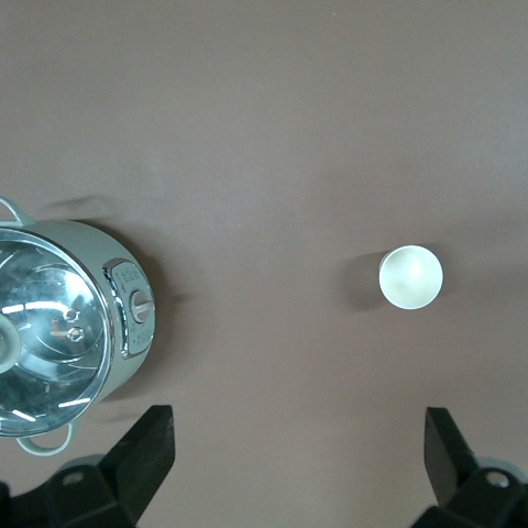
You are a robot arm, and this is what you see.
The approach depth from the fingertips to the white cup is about 0.36 metres.
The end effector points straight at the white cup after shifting 0.12 metres right and 0.02 metres up.
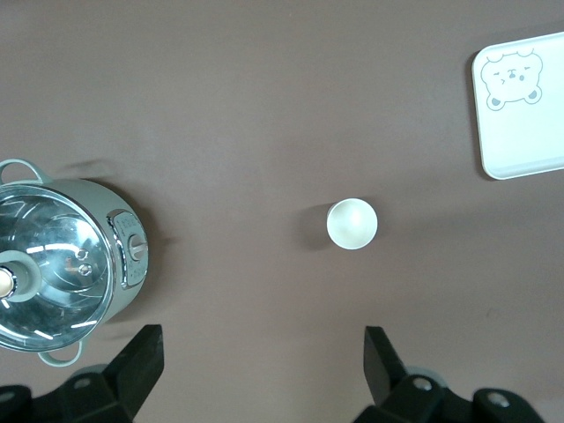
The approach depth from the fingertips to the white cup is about 0.37 metres.
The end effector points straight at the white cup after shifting 0.11 metres right and 0.03 metres up.
